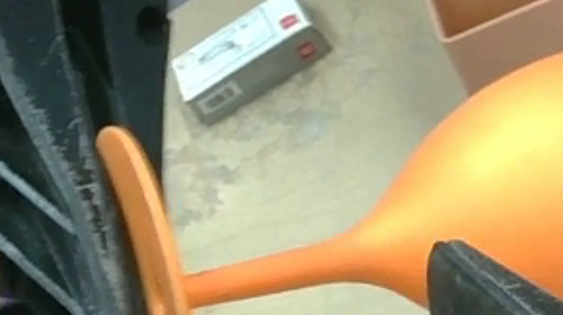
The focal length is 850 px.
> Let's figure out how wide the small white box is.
Measured across, the small white box comes to 5.9 cm.
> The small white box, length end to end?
At its longest, the small white box measures roughly 11.2 cm.
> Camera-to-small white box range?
The estimated depth of the small white box from the camera is 62.6 cm.
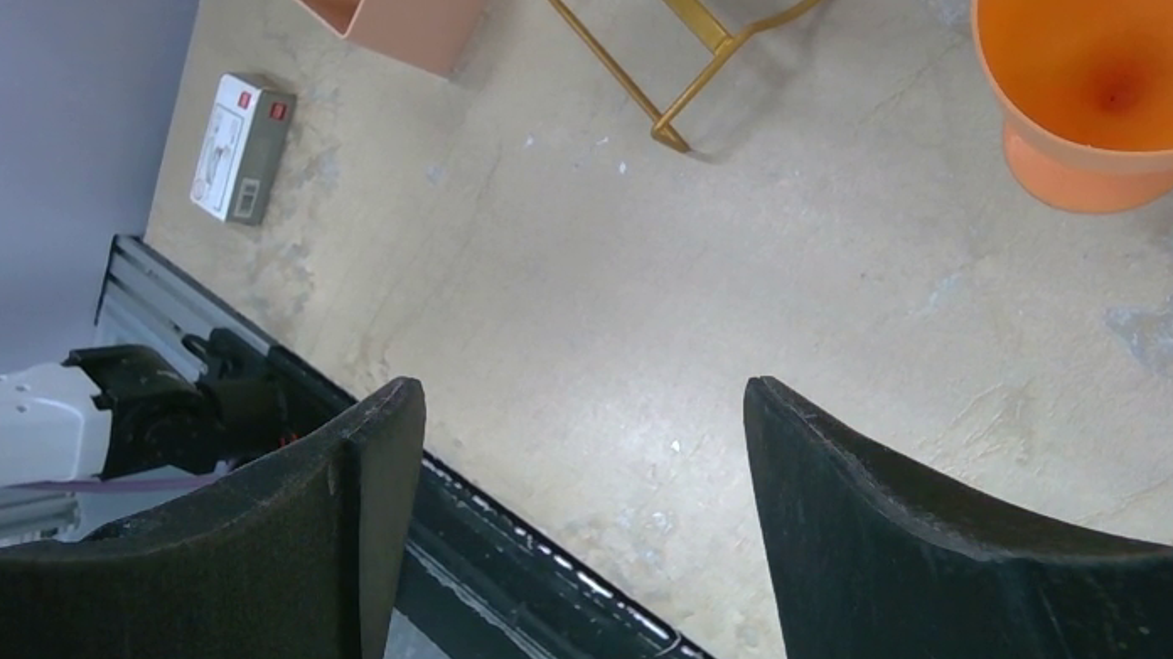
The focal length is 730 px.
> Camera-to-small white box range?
The estimated depth of the small white box from the camera is 56.5 cm.
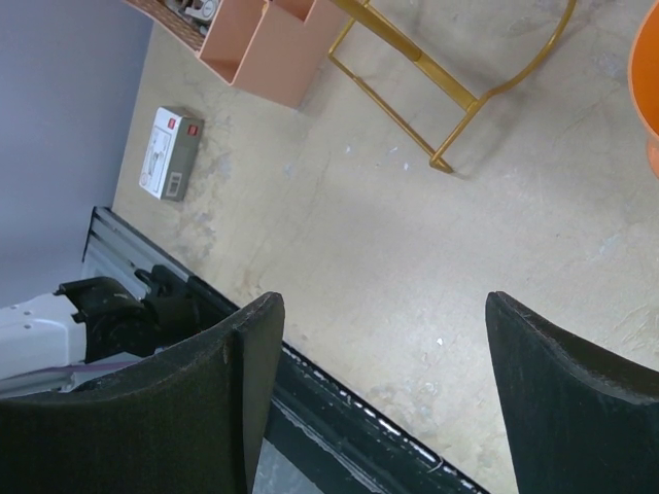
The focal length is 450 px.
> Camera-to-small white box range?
The estimated depth of the small white box from the camera is 55.4 cm.
